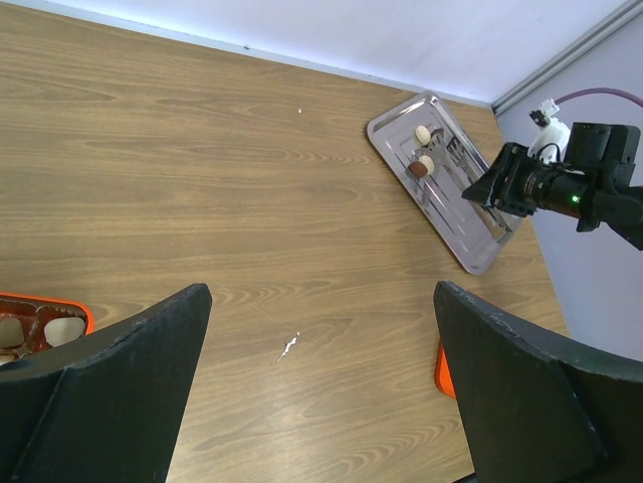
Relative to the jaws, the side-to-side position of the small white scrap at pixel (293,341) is 0.039m left.
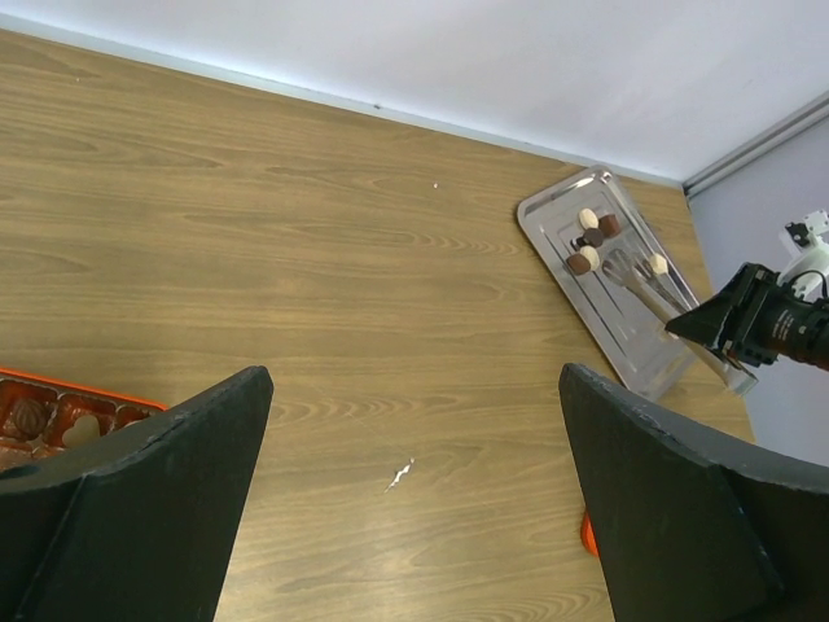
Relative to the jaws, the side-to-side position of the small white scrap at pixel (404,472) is 0.013m left.
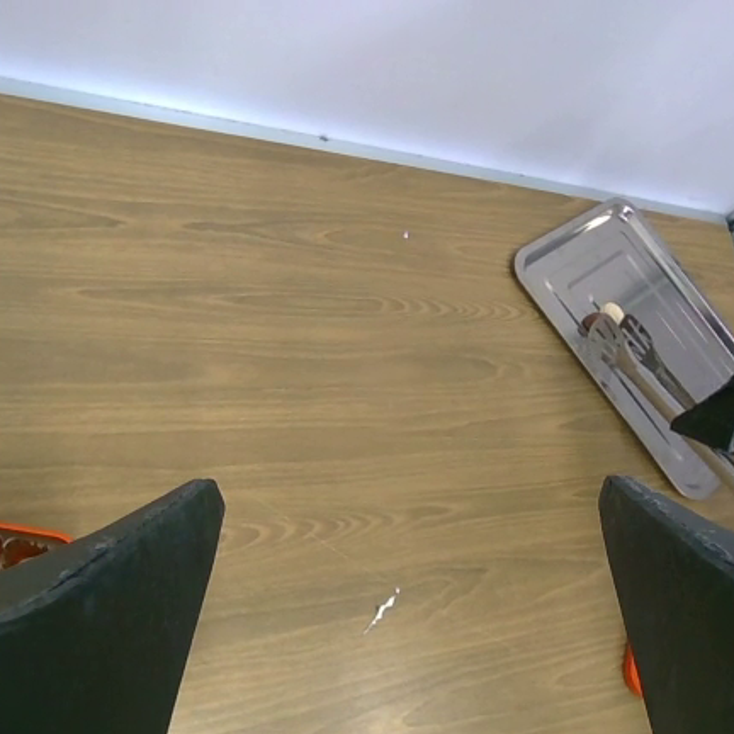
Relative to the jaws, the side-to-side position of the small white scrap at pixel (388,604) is 0.020m left.
